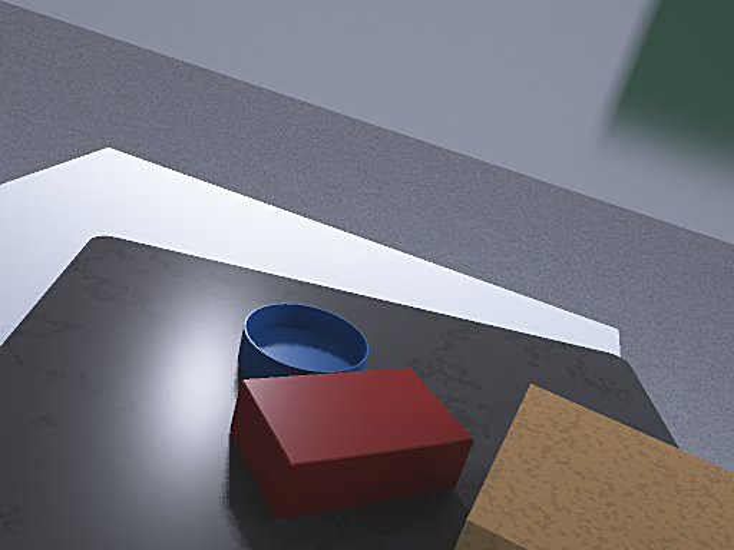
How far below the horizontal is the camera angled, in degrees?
Approximately 24 degrees.
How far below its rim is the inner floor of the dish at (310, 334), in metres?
Approximately 0.018 m.
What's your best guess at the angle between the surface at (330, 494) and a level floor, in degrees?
Approximately 90 degrees.
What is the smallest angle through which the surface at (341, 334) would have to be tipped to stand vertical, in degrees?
Approximately 2 degrees.
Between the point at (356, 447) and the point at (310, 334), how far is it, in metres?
Approximately 0.156 m.
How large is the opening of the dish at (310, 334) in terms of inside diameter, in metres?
Approximately 0.078 m.
